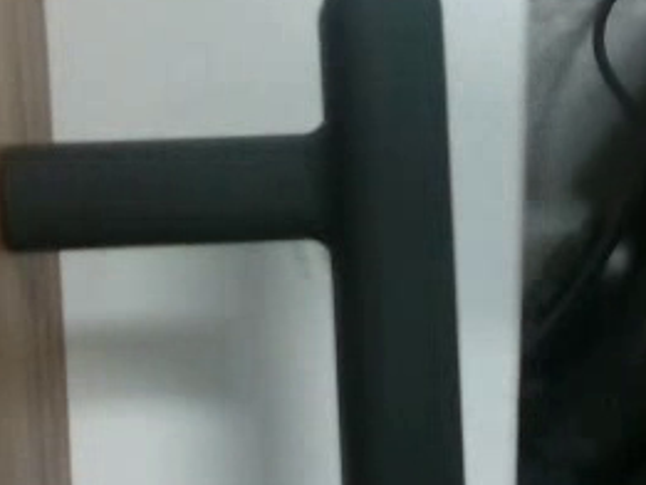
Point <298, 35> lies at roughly 26.9 cm from the camera.
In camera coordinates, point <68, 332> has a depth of 26.5 cm.
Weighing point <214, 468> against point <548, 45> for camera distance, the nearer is point <214, 468>.
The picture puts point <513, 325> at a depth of 26.8 cm.
